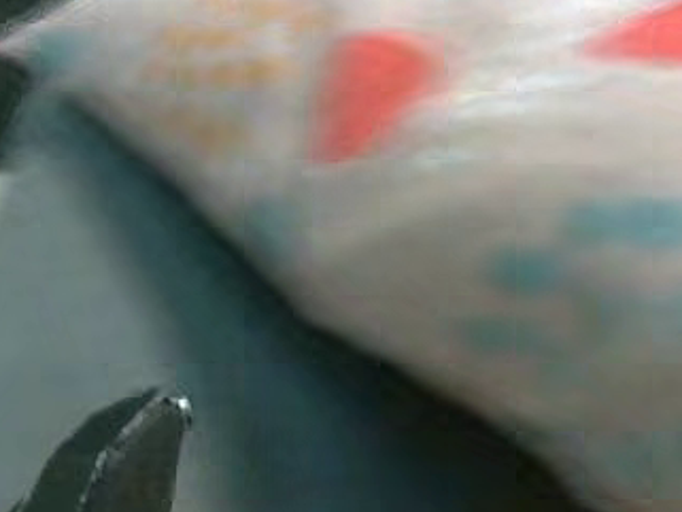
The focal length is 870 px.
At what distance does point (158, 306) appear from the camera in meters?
0.421

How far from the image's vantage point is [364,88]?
0.360 m

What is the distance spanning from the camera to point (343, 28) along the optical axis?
38.9cm

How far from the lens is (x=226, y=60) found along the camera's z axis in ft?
1.415

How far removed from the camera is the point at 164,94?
47.1 cm

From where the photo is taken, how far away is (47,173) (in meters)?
0.520

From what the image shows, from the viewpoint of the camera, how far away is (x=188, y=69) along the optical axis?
0.454 metres
